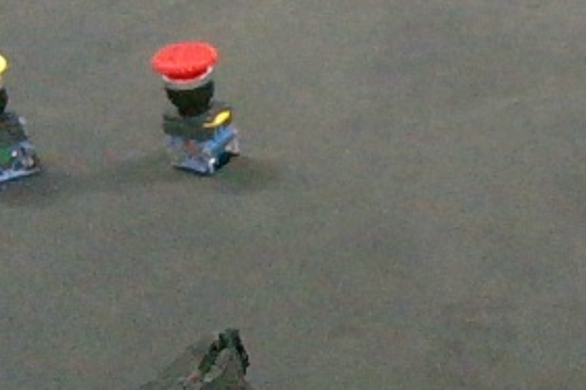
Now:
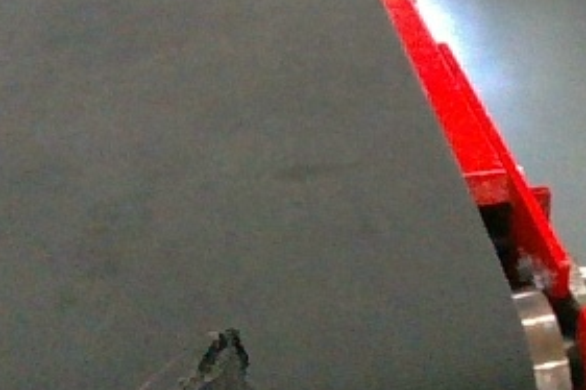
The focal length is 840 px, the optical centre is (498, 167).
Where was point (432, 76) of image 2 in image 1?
out of view
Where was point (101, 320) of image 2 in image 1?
out of view
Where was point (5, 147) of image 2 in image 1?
[346, 201]
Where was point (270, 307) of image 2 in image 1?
out of view
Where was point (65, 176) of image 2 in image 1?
[412, 255]
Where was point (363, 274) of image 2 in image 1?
out of view
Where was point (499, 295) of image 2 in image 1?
out of view
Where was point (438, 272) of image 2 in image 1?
out of view
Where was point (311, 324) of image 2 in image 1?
out of view
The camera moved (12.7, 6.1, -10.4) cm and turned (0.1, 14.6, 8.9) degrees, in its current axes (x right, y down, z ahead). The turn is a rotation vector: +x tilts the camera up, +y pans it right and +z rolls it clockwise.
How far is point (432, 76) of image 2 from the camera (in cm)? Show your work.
In image 1: out of view, so can't triangulate
Depth by eye: about 69.8 cm
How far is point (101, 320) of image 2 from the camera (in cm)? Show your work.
In image 1: out of view, so can't triangulate
Depth by eye: about 43.3 cm
